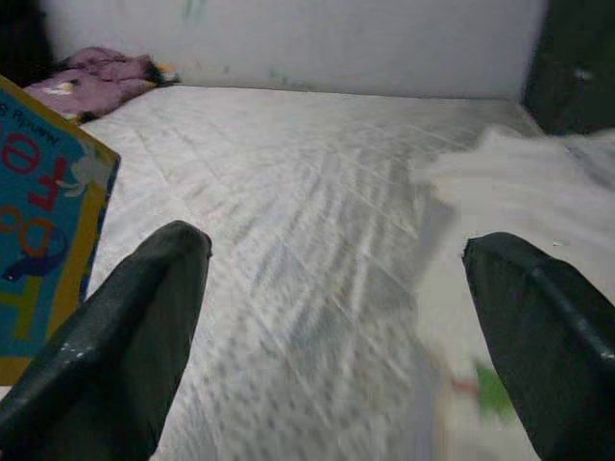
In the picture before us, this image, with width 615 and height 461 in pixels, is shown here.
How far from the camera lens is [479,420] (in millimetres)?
259

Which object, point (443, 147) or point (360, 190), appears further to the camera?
point (443, 147)

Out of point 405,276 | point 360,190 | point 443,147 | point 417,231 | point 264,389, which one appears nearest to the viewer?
point 264,389

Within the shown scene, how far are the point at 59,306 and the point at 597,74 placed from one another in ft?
3.185

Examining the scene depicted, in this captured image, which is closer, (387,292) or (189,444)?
(189,444)

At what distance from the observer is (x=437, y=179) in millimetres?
581

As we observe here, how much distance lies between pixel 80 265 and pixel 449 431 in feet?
0.942

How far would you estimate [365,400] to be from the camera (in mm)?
396

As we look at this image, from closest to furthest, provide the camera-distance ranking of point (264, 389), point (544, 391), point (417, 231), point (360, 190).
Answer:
1. point (544, 391)
2. point (264, 389)
3. point (417, 231)
4. point (360, 190)

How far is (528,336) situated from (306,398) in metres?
0.360

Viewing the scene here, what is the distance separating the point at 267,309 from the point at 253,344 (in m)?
0.058

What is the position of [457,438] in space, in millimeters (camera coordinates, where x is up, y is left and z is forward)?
(-140, -99, 258)

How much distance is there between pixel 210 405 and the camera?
0.392 metres

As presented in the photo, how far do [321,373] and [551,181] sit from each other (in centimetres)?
32.5

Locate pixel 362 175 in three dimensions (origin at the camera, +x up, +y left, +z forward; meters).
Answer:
(0.111, -0.119, 0.839)

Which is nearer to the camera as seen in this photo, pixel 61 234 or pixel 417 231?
pixel 61 234

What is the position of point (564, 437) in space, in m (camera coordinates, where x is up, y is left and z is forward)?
(-0.036, -0.044, 0.067)

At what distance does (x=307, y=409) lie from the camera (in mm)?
387

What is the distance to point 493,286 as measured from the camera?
9.0 cm

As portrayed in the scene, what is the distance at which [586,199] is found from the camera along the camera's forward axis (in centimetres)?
38.0

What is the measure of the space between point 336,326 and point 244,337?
0.368 feet

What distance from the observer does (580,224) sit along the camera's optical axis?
354 mm

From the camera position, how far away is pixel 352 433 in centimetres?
36.7
